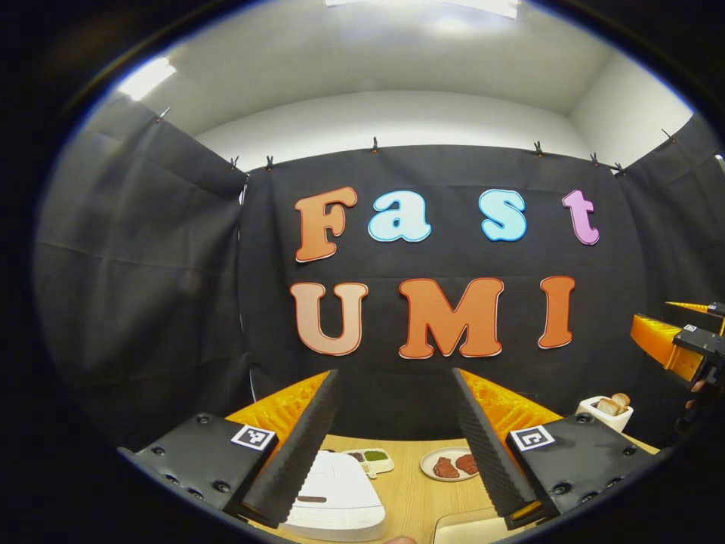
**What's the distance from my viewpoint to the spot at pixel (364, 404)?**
Roughly 77.7 cm

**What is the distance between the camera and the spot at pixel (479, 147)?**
Roughly 82.4 cm

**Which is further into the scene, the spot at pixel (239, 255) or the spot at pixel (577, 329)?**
The spot at pixel (239, 255)

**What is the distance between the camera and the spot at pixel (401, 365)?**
Roughly 75.8 cm

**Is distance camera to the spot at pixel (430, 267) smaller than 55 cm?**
No

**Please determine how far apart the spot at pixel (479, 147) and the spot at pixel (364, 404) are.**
Roughly 127.3 cm

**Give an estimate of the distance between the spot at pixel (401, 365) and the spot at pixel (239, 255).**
Roughly 86.4 cm

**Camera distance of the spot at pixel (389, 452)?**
Roughly 59.5 cm

